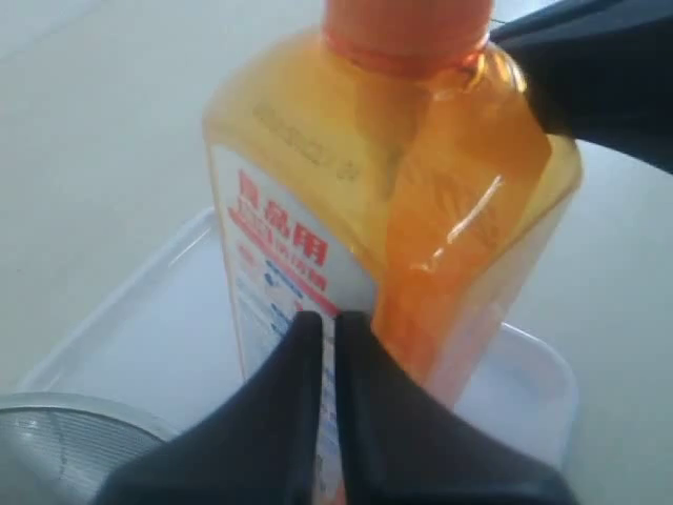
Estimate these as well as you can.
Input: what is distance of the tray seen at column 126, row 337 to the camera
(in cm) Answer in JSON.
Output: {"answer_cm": 31.1}
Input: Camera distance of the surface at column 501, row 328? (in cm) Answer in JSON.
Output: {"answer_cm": 31.2}
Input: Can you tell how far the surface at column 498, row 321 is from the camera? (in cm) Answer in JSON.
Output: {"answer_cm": 31.2}
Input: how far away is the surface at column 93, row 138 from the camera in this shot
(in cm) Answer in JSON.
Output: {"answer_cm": 43.0}
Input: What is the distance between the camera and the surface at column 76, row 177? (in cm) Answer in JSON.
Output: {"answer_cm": 39.9}
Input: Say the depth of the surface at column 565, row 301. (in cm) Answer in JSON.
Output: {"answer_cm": 32.4}
